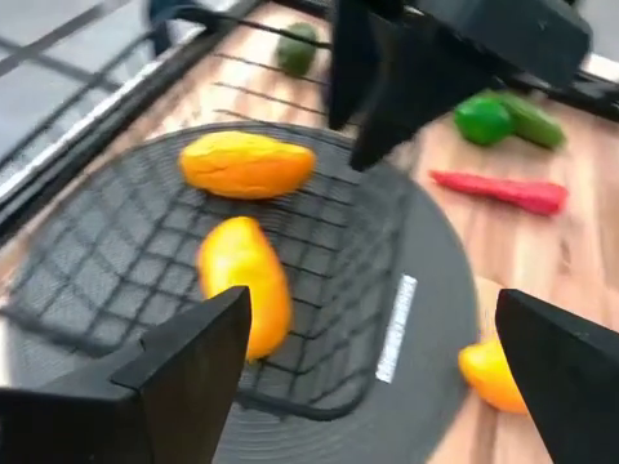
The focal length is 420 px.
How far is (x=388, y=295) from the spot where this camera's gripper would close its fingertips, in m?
0.247

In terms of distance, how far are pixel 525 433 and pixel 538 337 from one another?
26.8 cm

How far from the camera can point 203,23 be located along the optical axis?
526mm

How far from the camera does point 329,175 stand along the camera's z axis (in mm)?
422

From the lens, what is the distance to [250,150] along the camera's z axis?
358 millimetres

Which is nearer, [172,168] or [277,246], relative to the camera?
[277,246]

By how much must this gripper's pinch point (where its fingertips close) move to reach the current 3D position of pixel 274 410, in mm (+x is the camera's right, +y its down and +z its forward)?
(-43, 102, 178)

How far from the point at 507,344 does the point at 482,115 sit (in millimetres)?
428

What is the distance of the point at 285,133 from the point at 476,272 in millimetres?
241

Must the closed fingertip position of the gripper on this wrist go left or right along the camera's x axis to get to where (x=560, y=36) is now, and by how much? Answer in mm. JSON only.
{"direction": "right", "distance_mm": 75}

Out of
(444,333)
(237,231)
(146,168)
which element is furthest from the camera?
(146,168)

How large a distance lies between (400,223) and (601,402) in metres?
0.335

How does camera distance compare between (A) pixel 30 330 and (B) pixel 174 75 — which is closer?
(A) pixel 30 330

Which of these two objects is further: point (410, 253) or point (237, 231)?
point (410, 253)

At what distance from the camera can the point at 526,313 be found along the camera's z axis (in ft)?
0.288

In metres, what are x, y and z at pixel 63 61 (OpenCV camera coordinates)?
(-0.987, -0.690, 1.766)

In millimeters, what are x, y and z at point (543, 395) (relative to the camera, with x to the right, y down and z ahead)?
(49, 34, 83)

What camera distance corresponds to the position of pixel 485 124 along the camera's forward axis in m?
0.464

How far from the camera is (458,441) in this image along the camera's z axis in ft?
0.936

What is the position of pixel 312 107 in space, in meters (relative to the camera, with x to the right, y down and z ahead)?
(0.005, -0.143, 0.482)

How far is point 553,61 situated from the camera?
15.7 cm

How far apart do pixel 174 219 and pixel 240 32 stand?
0.324 m

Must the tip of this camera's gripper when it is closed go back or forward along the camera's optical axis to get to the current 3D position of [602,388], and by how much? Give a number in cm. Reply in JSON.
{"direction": "back", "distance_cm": 4.2}

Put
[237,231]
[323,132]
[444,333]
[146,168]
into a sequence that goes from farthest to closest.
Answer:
[323,132] → [146,168] → [444,333] → [237,231]

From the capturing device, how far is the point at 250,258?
28.7cm

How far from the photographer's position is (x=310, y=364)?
0.308m
